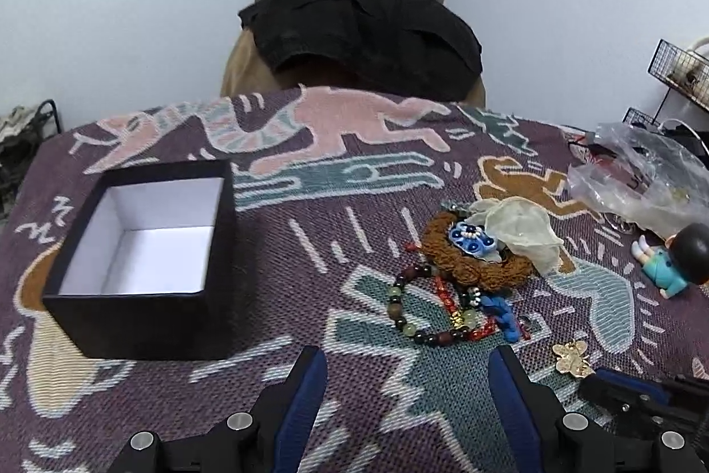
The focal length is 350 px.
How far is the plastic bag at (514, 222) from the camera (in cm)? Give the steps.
Physical size ~ 7.6 cm
Edges: (481, 199), (560, 253)
Size in the image = sqrt((560 - 481)**2 + (253 - 199)**2) = 96 px
Depth = focal length * physical size / size in the image = 350 * 7.6 / 96 = 27.7 cm
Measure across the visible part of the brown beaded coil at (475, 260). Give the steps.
Physical size ~ 8.2 cm
Edges: (425, 229), (518, 286)
Size in the image = sqrt((518 - 425)**2 + (286 - 229)**2) = 109 px
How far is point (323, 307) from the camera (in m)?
0.22
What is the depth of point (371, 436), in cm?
16.9
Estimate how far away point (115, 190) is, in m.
0.19
